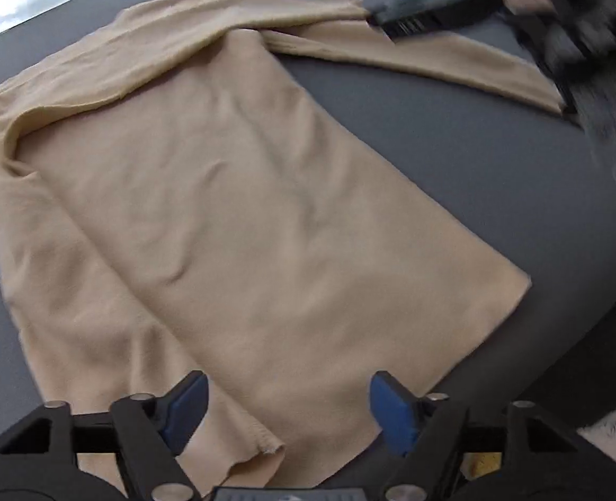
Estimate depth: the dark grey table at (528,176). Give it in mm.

around 287 millimeters

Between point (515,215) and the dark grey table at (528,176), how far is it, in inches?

around 1.9 inches

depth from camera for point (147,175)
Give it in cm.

around 26.4 centimeters

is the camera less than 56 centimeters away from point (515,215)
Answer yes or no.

yes

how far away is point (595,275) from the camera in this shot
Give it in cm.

around 24.6 centimeters

